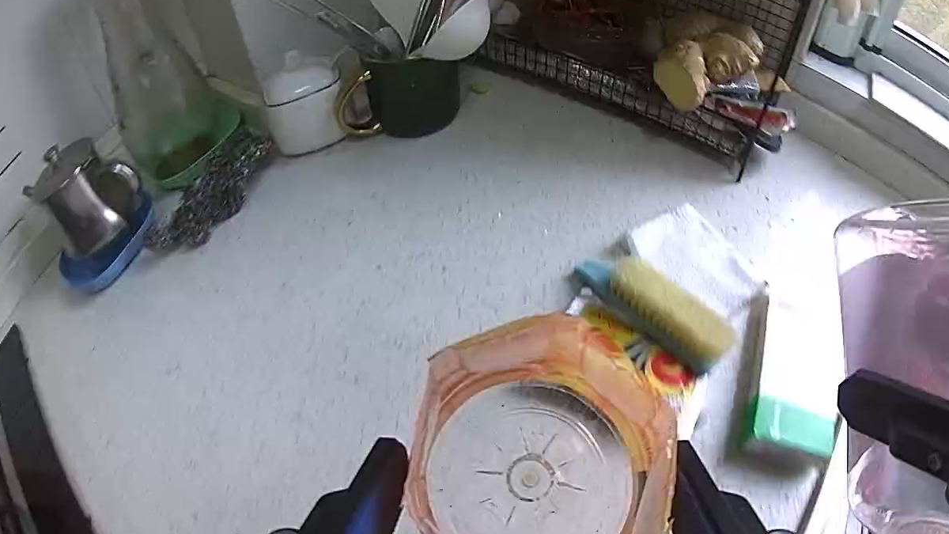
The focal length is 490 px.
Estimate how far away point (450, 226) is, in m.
0.34
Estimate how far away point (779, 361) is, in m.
0.26
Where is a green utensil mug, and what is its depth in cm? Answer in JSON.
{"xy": [412, 93], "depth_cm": 36.8}
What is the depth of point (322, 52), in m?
0.38
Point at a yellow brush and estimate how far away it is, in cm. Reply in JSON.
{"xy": [661, 307], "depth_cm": 27.0}
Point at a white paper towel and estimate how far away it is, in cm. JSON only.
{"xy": [689, 248], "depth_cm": 32.0}
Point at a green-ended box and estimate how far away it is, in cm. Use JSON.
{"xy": [788, 406], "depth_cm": 23.8}
